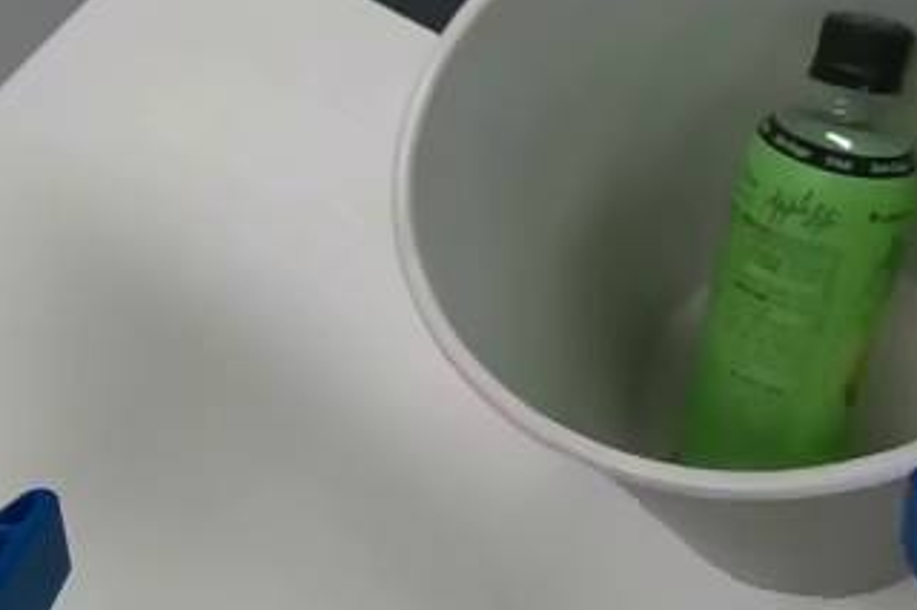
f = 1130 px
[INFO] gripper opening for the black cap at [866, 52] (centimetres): 2.8
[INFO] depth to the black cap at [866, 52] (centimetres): 37.1
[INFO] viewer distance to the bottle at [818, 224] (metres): 0.374
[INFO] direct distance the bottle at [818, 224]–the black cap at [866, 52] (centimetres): 5.9
